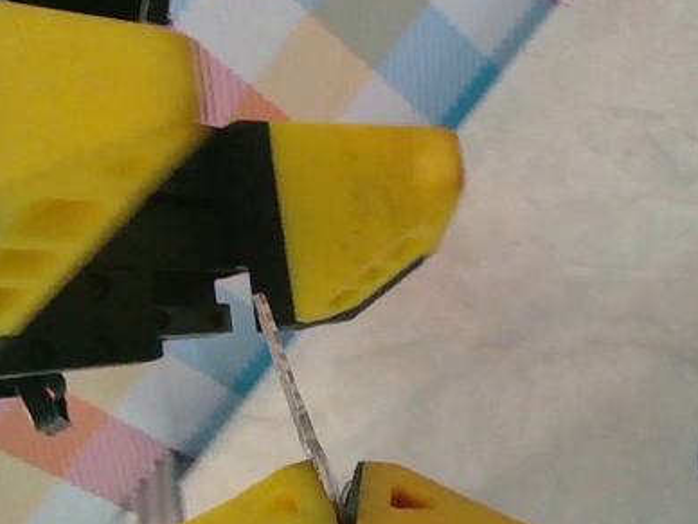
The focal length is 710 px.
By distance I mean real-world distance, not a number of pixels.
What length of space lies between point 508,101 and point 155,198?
1.556ft

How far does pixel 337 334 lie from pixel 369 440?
137 mm

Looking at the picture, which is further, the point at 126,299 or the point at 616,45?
the point at 616,45

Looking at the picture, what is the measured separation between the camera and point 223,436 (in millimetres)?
662

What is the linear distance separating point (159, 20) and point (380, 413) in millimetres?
349

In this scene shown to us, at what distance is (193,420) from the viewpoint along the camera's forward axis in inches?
29.50

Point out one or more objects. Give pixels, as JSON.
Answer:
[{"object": "key", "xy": [290, 389]}]

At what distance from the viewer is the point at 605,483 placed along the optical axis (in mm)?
328

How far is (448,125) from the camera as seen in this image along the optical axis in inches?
28.83

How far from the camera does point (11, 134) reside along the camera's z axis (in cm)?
9.3

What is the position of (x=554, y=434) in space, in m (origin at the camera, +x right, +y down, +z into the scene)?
(0.106, 0.089, 0.368)

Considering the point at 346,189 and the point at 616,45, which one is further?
the point at 616,45

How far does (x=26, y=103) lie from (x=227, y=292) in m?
0.627

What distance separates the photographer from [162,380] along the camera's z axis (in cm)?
72.7

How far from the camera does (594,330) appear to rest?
38.6cm

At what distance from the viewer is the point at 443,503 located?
0.263 feet

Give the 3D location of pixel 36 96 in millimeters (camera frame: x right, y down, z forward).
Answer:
(-43, -23, 94)
